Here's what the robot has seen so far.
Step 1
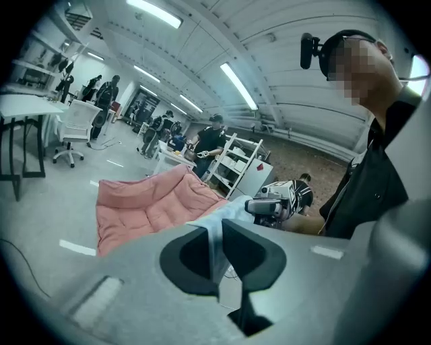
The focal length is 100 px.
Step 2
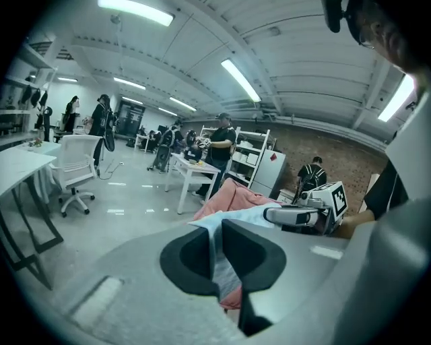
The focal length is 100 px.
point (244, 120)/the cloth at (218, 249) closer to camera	the cloth at (218, 249)
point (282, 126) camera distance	9.2 ft
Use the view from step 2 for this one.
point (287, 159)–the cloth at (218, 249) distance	10.6 ft
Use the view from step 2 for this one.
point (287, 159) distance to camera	8.6 ft
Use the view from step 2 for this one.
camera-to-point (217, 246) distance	0.3 ft
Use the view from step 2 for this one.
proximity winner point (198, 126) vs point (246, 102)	point (246, 102)
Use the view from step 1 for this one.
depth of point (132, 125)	14.0 ft
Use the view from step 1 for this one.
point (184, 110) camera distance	15.4 ft
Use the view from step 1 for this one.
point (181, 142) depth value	5.5 ft
